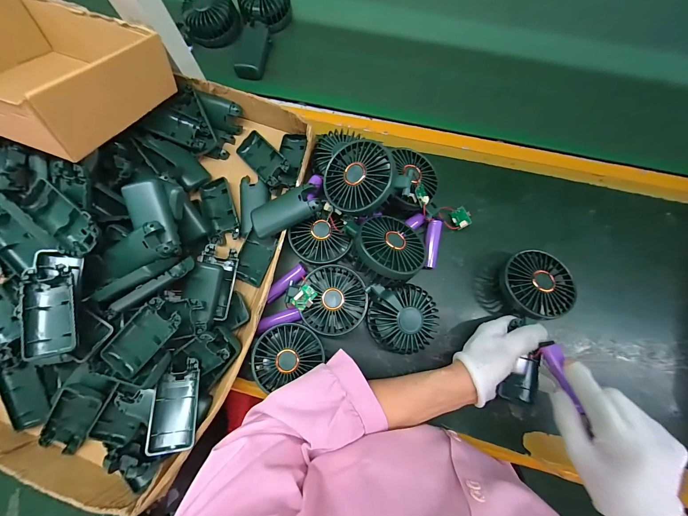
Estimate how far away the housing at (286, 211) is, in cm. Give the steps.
Edges: (253, 231), (318, 198)
Physical span ≈ 9.2 cm
Apparent span = √((318 - 253)² + (231 - 198)²) = 73 px
Focal length ≈ 290 px
Depth = focal length · physical span / apparent span = 290 · 9.2 / 73 = 36.5 cm
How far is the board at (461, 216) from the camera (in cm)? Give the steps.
Edges: (456, 208), (467, 226)
Physical span ≈ 3.0 cm
Apparent span = √((467 - 456)² + (226 - 208)²) = 21 px
Depth = focal length · physical span / apparent span = 290 · 3.0 / 21 = 41.4 cm
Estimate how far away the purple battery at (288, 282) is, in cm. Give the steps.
Edges: (266, 299), (305, 268)
Physical span ≈ 6.6 cm
Apparent span = √((305 - 266)² + (299 - 268)²) = 50 px
Depth = focal length · physical span / apparent span = 290 · 6.6 / 50 = 38.3 cm
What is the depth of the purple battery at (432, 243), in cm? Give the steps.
Edges: (435, 219), (427, 269)
Physical span ≈ 7.1 cm
Apparent span = √((435 - 427)² + (269 - 219)²) = 51 px
Depth = focal length · physical span / apparent span = 290 · 7.1 / 51 = 40.4 cm
